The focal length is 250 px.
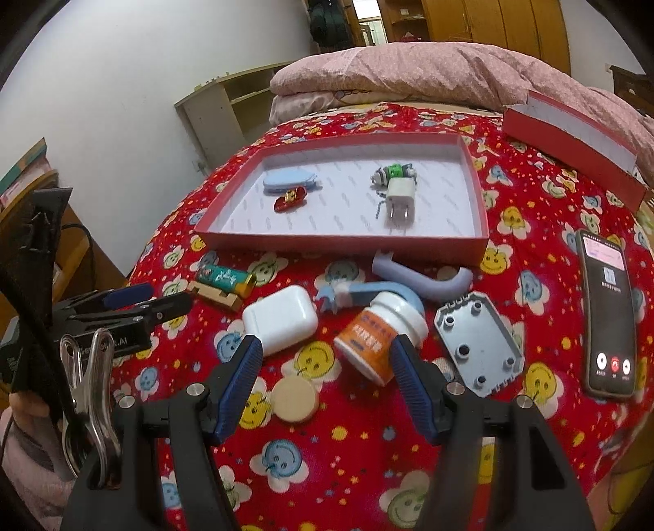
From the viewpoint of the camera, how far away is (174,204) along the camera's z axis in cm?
126.3

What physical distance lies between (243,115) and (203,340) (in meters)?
1.730

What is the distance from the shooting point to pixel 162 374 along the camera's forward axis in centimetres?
18.9

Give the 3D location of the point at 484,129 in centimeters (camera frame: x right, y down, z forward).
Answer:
(28.1, -26.1, 33.2)

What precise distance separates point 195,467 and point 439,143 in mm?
335

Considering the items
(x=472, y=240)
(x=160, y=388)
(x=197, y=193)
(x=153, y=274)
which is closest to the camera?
(x=472, y=240)

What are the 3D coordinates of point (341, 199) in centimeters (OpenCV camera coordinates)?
(1.4, -7.8, 25.4)

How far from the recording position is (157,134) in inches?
40.21

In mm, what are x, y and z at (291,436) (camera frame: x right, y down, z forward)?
(-24, 105, 137)

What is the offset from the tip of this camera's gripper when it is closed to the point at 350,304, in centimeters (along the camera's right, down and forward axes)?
(1.5, -1.5, 4.7)

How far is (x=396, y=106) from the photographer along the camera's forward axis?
452mm

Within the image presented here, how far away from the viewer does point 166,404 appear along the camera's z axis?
6.4 centimetres

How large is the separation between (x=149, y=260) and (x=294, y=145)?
0.266m

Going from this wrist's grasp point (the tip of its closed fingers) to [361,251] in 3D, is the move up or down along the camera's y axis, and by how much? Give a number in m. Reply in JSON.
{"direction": "up", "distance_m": 0.054}

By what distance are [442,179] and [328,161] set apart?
0.502 ft

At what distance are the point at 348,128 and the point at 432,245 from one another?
1.196 ft

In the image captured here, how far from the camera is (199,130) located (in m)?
1.220

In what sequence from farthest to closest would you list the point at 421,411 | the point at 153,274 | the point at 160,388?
the point at 153,274 > the point at 160,388 > the point at 421,411

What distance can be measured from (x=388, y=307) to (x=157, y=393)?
218 mm

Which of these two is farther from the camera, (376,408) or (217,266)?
(217,266)

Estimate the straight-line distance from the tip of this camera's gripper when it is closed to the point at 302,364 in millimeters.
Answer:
48

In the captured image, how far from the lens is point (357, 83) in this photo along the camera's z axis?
1.951ft

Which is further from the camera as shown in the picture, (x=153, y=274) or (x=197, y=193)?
(x=197, y=193)

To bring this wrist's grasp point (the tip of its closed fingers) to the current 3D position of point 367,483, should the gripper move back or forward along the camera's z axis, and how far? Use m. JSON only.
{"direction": "back", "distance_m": 0.021}

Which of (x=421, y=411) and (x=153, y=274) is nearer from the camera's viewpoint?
(x=421, y=411)

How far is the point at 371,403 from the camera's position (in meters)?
0.140

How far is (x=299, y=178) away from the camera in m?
0.278
